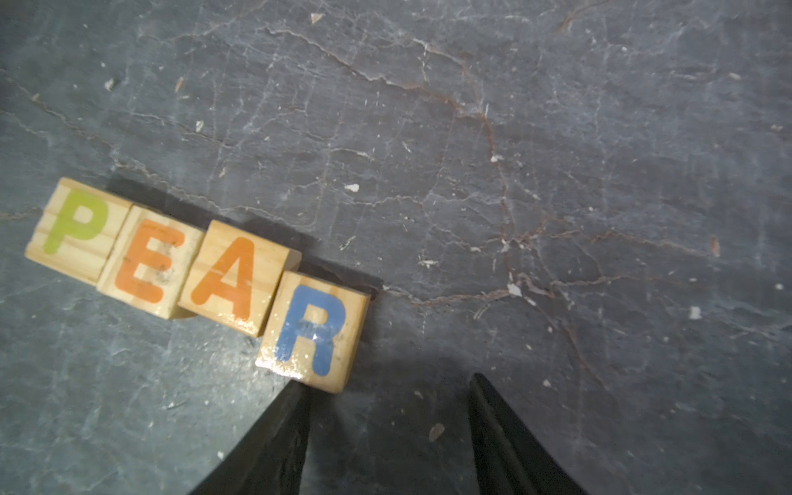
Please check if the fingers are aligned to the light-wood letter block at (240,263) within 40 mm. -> No.
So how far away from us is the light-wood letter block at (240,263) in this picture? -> Approx. 94 mm.
